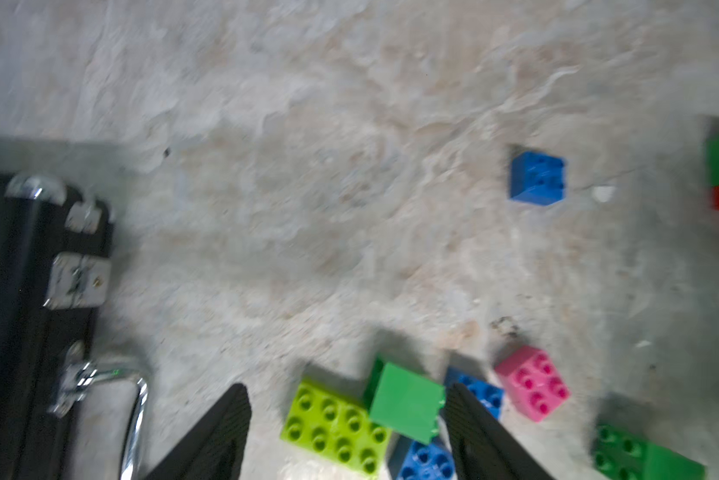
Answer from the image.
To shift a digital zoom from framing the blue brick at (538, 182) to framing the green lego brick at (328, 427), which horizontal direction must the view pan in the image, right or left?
left
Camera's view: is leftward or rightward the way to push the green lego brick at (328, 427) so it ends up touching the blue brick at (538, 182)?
rightward
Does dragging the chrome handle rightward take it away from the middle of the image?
no
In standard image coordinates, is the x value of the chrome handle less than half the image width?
yes
